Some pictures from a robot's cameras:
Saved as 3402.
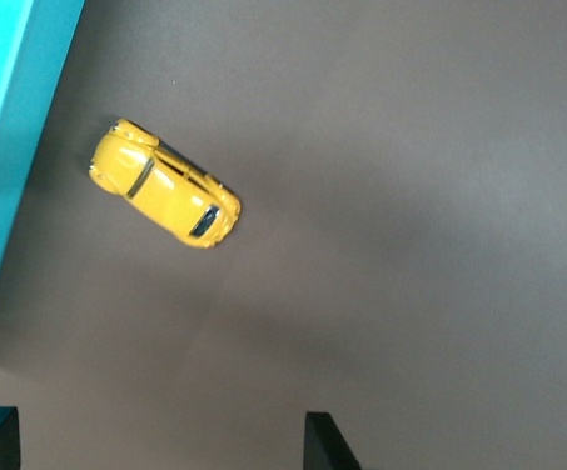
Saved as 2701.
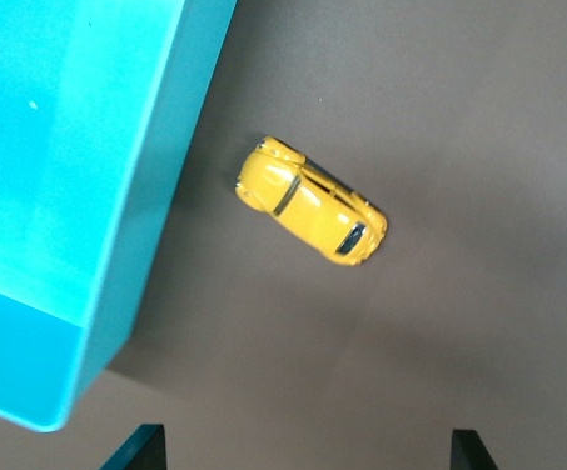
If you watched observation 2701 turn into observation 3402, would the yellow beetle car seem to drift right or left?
left
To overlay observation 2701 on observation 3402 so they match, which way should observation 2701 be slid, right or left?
left
